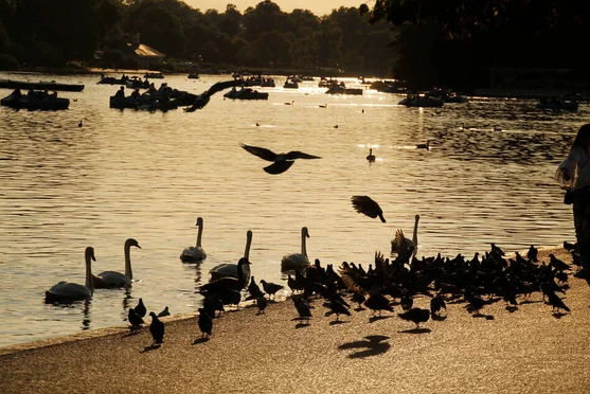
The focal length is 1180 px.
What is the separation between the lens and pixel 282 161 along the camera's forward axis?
1283 centimetres

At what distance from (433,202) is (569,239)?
992 centimetres

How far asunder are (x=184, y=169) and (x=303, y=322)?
36.8 meters

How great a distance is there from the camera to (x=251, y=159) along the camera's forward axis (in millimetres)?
58408

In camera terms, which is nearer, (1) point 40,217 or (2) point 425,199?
(1) point 40,217

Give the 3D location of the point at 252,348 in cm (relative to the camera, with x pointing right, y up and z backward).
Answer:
(-46, -166, -1295)

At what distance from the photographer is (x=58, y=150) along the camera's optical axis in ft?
196

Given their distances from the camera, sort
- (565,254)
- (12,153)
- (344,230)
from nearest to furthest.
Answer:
(565,254) → (344,230) → (12,153)

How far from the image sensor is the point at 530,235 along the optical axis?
102ft

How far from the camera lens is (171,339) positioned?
13689 millimetres

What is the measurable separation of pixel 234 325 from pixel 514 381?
4.44 meters

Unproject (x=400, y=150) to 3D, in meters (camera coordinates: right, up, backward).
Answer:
(6.09, 2.65, -68.04)

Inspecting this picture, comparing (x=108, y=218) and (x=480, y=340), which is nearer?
(x=480, y=340)

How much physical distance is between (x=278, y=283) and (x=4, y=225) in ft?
35.0

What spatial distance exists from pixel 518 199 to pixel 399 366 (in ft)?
101

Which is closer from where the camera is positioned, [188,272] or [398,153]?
[188,272]

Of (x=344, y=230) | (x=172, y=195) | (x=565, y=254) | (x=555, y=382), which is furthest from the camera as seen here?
(x=172, y=195)

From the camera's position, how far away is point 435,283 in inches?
672

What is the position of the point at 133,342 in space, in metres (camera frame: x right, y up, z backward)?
(-1.83, -1.66, -13.49)

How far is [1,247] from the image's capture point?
2635 cm

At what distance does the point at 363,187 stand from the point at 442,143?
29.8m

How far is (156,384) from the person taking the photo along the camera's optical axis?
11.2 m

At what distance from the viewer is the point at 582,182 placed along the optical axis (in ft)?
56.4
